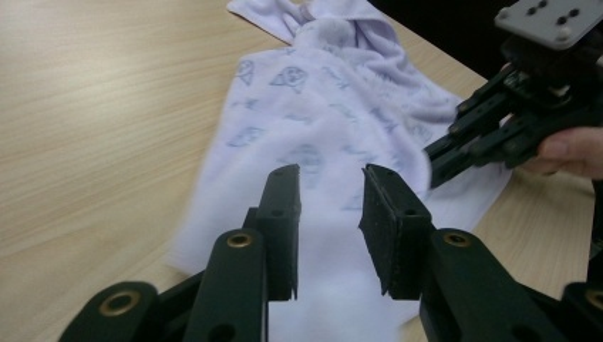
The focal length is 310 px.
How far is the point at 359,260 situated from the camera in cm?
19.4

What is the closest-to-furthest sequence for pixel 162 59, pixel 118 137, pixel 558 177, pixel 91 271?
pixel 91 271 < pixel 118 137 < pixel 162 59 < pixel 558 177

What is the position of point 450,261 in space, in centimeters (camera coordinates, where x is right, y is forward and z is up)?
(3.0, 6.2, -1.8)

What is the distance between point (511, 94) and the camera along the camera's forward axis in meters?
0.235

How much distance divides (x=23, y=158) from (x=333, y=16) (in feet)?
1.039

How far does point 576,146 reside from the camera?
204mm

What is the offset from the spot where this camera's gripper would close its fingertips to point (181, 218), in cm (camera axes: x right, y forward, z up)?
(-8.3, 7.4, -2.1)

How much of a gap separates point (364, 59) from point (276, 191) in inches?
11.90

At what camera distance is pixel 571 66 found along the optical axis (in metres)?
0.190

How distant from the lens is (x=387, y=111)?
0.274m

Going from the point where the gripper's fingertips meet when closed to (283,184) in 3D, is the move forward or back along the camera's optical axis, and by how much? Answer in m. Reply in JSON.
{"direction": "back", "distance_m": 0.021}

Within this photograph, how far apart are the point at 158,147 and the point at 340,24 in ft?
0.792

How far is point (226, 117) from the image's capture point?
0.239 m

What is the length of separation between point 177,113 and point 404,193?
20.7 cm

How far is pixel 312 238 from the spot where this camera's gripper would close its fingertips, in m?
0.083

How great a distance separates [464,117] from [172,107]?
0.238 m

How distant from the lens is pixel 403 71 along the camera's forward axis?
1.175 feet

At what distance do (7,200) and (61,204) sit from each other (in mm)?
25

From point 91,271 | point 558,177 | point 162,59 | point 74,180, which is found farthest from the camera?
point 558,177

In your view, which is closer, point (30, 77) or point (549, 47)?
point (549, 47)

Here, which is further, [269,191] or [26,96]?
[26,96]

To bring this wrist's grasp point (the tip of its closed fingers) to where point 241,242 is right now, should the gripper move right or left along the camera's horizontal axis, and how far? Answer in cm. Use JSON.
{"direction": "left", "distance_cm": 2.3}

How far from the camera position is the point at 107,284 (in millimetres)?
154

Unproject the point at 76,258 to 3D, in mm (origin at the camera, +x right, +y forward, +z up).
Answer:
(-116, 157, -45)

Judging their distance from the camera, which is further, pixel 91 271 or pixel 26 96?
pixel 26 96

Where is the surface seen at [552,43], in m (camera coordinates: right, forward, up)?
(0.151, 0.185, 0.077)

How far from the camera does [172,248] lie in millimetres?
175
